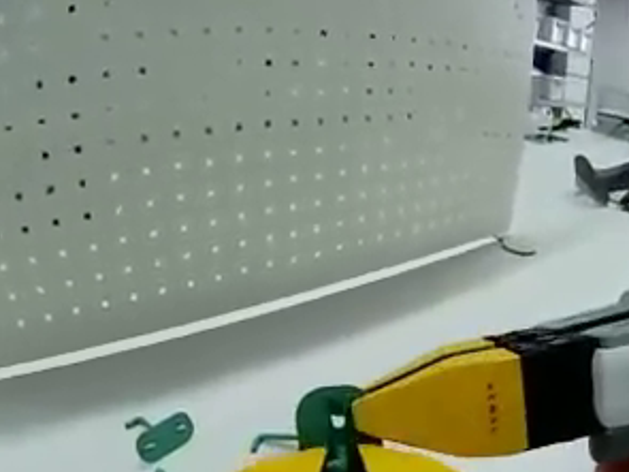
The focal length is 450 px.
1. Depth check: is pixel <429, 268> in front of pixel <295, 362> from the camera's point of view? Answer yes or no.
No
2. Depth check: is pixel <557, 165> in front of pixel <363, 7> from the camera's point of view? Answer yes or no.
No
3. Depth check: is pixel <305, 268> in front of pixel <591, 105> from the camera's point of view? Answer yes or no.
Yes
